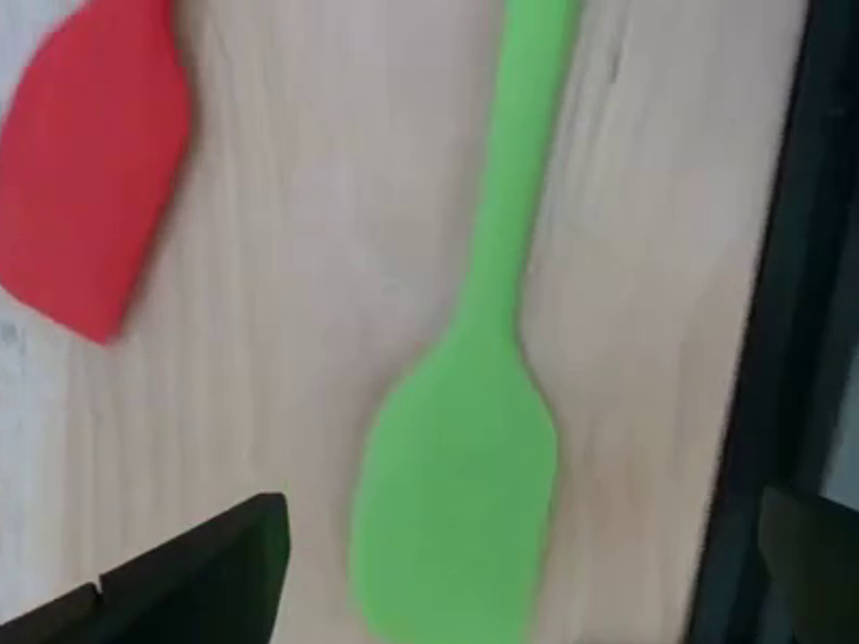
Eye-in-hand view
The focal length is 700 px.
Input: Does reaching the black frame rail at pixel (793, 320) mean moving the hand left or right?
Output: Right
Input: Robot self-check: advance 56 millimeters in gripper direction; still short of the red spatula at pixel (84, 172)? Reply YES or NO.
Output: NO
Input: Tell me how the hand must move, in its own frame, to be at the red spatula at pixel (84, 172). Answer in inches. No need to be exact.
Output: 3 inches to the left; 2 inches up; 2 inches forward
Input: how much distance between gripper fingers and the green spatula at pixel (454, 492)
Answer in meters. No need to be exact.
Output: 0.02 meters
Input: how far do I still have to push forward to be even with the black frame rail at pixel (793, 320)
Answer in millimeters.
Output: 16 millimeters
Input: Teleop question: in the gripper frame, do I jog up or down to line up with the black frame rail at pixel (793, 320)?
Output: Up
